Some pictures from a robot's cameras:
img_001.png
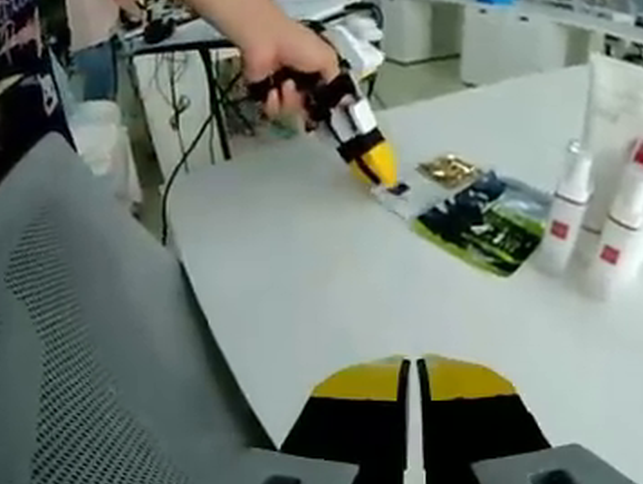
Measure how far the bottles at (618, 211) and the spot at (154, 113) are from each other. around 74.6 inches
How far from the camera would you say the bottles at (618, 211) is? around 8.3 inches
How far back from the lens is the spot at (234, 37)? around 12.3 inches
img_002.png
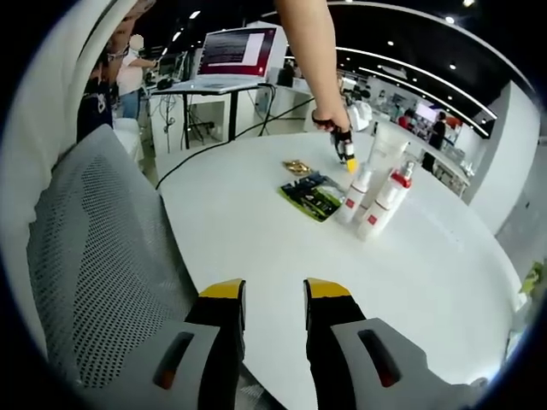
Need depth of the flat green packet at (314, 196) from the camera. around 14.4 inches
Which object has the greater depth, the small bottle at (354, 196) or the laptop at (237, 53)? the laptop
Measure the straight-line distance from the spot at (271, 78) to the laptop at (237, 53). around 138.7 inches
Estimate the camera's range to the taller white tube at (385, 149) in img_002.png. around 9.6 inches
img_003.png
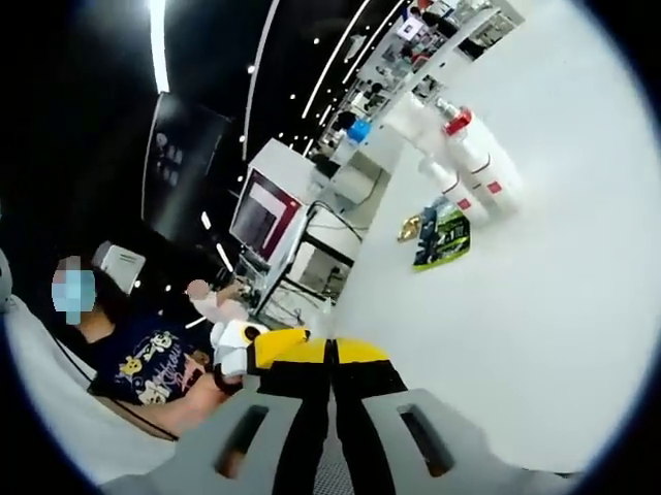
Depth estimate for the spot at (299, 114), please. around 195.1 inches
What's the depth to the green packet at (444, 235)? around 12.2 inches
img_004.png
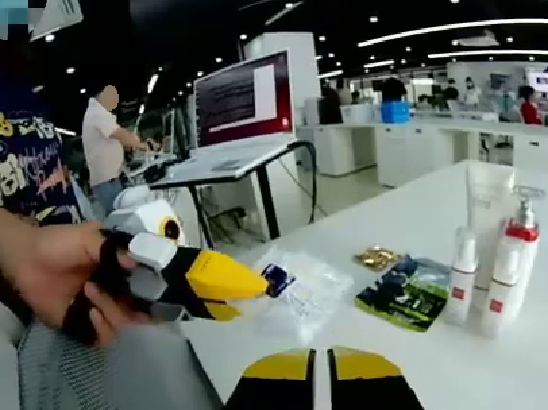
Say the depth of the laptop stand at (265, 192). around 35.5 inches
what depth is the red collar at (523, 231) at around 7.9 inches
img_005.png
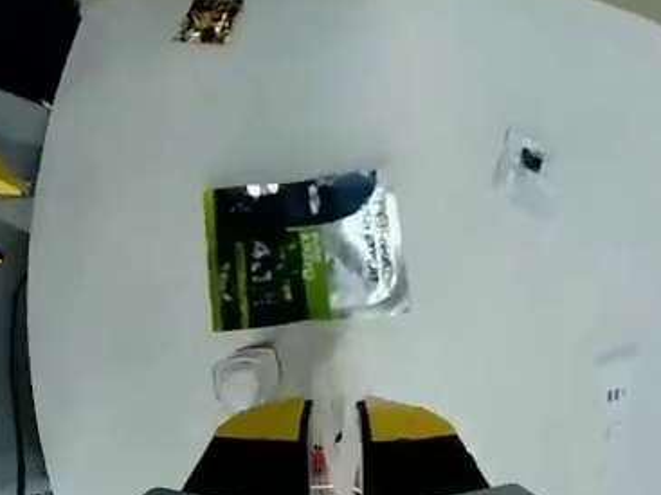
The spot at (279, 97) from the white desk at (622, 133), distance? around 14.3 inches
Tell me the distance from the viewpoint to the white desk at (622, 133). around 12.3 inches
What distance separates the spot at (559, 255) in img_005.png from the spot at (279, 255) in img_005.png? around 9.7 inches
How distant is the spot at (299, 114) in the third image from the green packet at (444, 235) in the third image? around 228.9 inches
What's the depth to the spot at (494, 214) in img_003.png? around 9.0 inches
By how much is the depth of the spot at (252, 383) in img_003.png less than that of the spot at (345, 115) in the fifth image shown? 6.5 inches
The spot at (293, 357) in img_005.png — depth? around 11.6 inches
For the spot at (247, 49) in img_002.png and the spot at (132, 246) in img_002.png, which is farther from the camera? the spot at (247, 49) in img_002.png
